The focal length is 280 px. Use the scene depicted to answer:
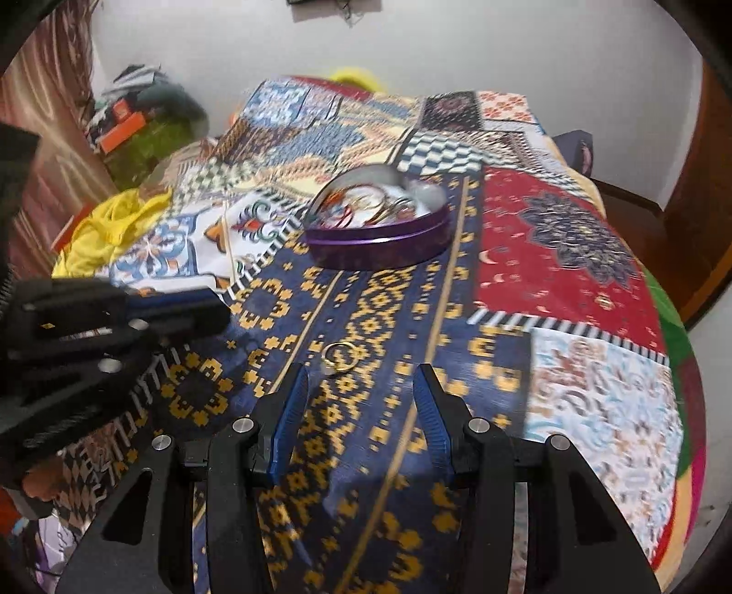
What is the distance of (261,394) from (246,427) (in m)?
0.07

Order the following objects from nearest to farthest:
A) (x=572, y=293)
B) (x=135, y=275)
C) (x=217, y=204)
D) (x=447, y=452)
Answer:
(x=447, y=452)
(x=572, y=293)
(x=135, y=275)
(x=217, y=204)

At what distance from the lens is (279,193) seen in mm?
253

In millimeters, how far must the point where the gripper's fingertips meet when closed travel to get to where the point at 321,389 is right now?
22

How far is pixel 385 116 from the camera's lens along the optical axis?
489mm

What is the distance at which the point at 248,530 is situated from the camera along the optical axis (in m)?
0.04

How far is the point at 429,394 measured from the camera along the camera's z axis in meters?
0.10

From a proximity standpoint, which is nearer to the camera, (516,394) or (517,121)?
(516,394)

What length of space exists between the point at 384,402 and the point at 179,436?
0.11m

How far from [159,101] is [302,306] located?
1.73 meters

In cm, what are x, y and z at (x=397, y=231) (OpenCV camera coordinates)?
(2.4, -4.3, 16.5)

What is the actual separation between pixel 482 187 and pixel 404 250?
121 mm

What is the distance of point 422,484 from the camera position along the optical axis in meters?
0.10

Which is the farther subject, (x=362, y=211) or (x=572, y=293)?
(x=362, y=211)

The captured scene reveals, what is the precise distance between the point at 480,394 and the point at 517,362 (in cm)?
2.6

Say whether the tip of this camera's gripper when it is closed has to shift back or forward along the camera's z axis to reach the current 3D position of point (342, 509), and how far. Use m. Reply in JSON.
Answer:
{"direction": "back", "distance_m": 0.037}

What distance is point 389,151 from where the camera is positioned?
0.28 metres

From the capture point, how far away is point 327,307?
172 millimetres

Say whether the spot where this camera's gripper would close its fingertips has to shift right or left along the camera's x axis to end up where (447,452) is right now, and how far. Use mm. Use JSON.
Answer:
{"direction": "right", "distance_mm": 25}

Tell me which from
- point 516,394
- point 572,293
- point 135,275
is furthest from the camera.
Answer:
point 135,275

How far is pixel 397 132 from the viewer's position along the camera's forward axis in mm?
307

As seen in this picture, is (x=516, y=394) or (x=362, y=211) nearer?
(x=516, y=394)

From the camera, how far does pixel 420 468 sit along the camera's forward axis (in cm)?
10.2

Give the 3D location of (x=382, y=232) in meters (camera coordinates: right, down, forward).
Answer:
(0.015, -0.042, 0.166)

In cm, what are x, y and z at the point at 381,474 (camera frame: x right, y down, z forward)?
(1.0, 7.3, 10.3)

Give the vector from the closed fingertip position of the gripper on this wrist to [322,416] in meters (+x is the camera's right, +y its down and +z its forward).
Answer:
(-0.017, 0.018, -0.003)

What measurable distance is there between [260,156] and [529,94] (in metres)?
1.35
